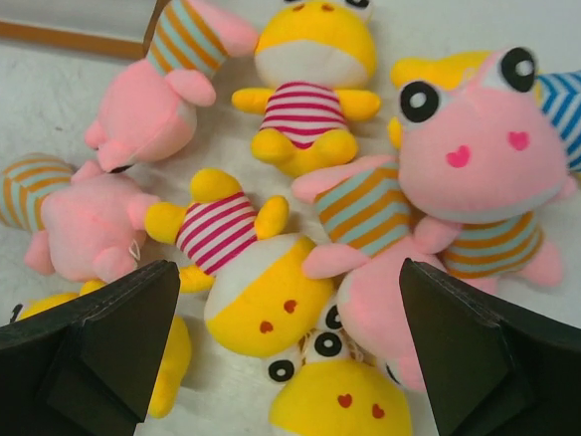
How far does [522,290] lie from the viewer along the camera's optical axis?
0.365 meters

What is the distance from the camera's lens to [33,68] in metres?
0.505

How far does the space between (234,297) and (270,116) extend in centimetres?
17.1

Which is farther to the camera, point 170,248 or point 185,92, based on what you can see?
point 170,248

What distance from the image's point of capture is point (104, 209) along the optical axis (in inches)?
14.23

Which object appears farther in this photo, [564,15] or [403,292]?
[564,15]

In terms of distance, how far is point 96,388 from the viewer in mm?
89

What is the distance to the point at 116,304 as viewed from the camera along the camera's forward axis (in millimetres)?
98

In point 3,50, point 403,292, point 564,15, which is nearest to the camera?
point 403,292

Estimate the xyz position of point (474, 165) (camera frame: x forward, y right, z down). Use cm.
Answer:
(25.0, 11.8, -3.4)

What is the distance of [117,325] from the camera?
9.9 centimetres

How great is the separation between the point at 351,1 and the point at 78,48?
0.333 meters

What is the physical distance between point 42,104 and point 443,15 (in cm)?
49.5

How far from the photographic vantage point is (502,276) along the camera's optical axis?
369 mm

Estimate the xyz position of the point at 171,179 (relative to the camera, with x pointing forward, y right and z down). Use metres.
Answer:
(0.446, -0.136, -0.044)

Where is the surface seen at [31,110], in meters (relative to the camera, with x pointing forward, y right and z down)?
(0.494, -0.332, -0.137)

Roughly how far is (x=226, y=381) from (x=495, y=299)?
0.352 meters

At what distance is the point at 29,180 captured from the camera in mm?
384

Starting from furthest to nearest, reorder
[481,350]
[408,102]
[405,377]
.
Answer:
[405,377] → [408,102] → [481,350]

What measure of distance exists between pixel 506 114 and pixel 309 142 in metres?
0.163

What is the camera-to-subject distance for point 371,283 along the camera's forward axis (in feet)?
0.988

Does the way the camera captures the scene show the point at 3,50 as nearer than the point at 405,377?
No
